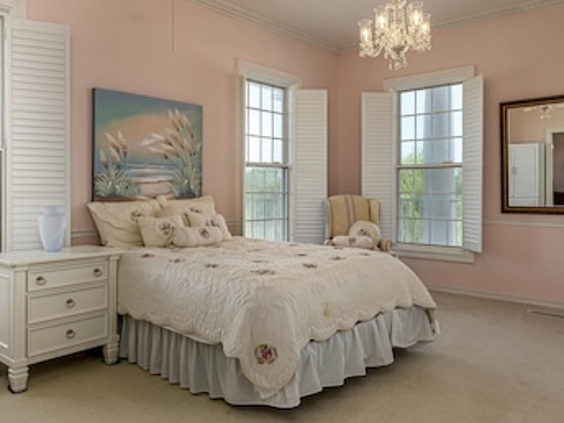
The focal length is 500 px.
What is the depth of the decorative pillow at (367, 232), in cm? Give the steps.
Endpoints: (348, 233), (381, 233)
True span ≈ 34.6 cm
Apparent span = 381 - 348 = 33 px
Depth = focal length · true span / apparent span = 500 · 34.6 / 33 = 524.2 cm
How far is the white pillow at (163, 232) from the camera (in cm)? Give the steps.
Endpoints: (137, 226), (184, 226)
True span ≈ 35.3 cm
Apparent span = 184 - 137 = 47 px
Depth = focal length · true span / apparent span = 500 · 35.3 / 47 = 375.5 cm
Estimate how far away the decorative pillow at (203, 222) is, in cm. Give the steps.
Endpoints: (184, 216), (231, 233)
True span ≈ 40.4 cm
Apparent span = √((231 - 184)² + (233 - 216)²) = 50 px
Depth = focal length · true span / apparent span = 500 · 40.4 / 50 = 404.0 cm
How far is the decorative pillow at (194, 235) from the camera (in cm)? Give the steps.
Endpoints: (170, 238), (224, 235)
True span ≈ 40.5 cm
Apparent span = √((224 - 170)² + (238 - 235)²) = 54 px
Depth = focal length · true span / apparent span = 500 · 40.5 / 54 = 375.0 cm
